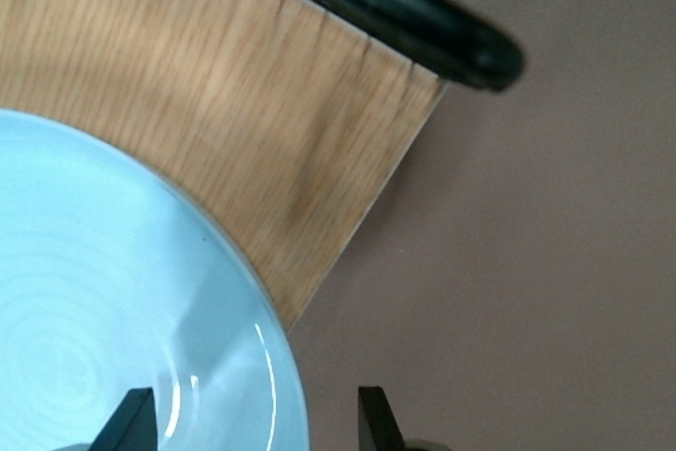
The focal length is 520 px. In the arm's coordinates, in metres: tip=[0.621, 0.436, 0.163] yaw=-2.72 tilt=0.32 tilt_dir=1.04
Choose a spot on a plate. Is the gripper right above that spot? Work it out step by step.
Plate: at (42, 279)
Spot straight below the gripper: (256, 408)
Offset right in the image ≈ -0.071 m
Offset up in the image ≈ 0.039 m
Image right, in the arm's axes = (cos(yaw), sin(yaw)) = (cos(-2.72), sin(-2.72)) = (-0.912, -0.409)
Image up, in the arm's axes = (-sin(yaw), cos(yaw)) = (0.409, -0.912)
Move = offset right · image right + offset up · image up = -0.071 · (-0.912, -0.409) + 0.039 · (0.409, -0.912) = (0.081, -0.007) m
Goal = tip + move = (0.621, 0.436) + (0.081, -0.007) = (0.702, 0.429) m
Length of the move = √(0.081² + (-0.007)²) = 0.081 m
Lined up (within 0.02 m)? 0.081 ≥ 0.02, so no
